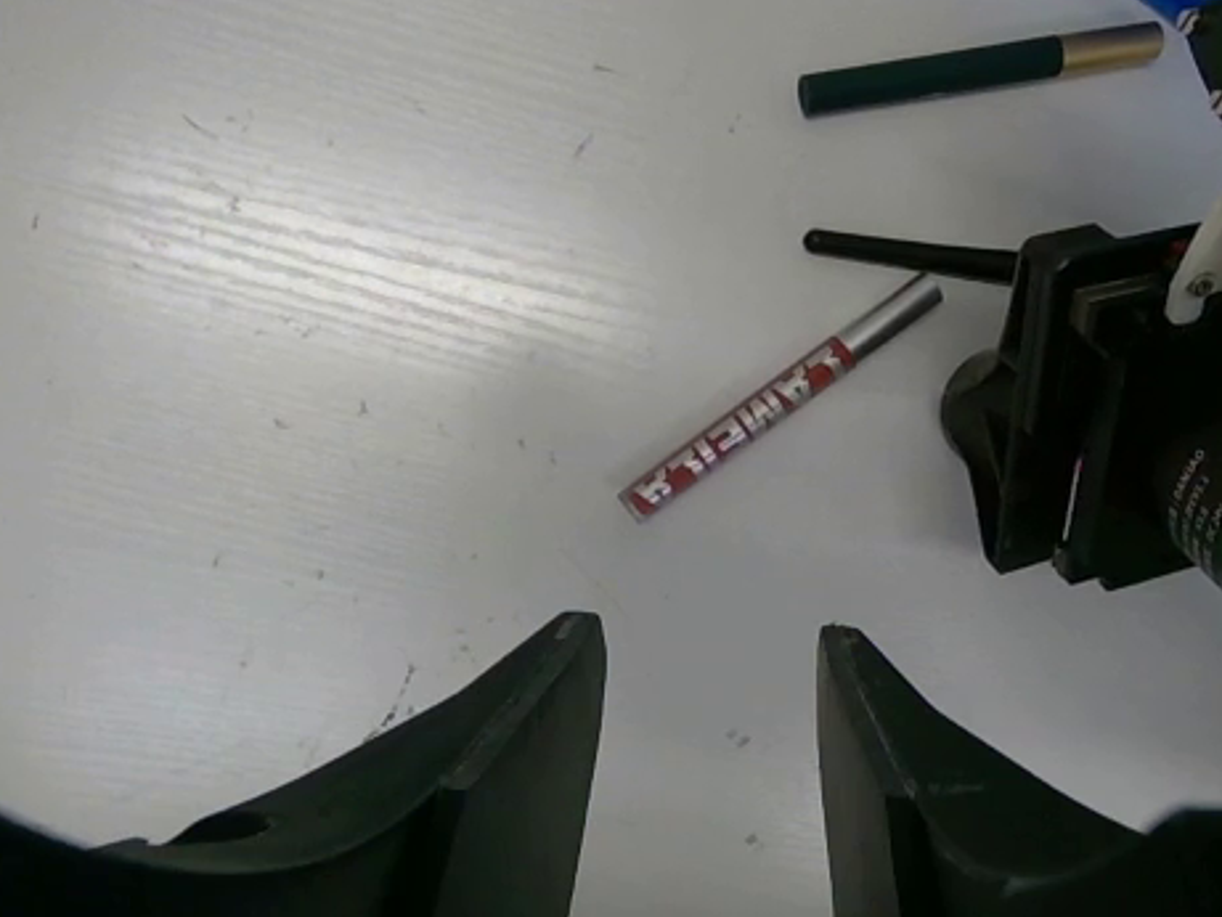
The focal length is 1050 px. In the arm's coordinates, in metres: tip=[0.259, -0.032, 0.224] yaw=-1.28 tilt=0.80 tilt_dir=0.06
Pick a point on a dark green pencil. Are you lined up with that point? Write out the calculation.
Dark green pencil: at (1135, 43)
Where the gripper would land, going straight down: (590, 503)
Offset right in the image ~ 0.189 m
Offset up in the image ~ 0.161 m
Image right, in the arm's axes = (cos(yaw), sin(yaw)) = (cos(-1.28), sin(-1.28)) = (0.287, -0.958)
Image up, in the arm's axes = (-sin(yaw), cos(yaw)) = (0.958, 0.287)
Move = offset right * image right + offset up * image up = 0.189 * (0.287, -0.958) + 0.161 * (0.958, 0.287) = (0.208, -0.135) m
Goal = tip + move = (0.259, -0.032) + (0.208, -0.135) = (0.467, -0.167) m
Distance to move = sqrt(0.208**2 + (-0.135)**2) = 0.248 m
Lined up (within 0.02 m)? 0.248 >= 0.02, so no
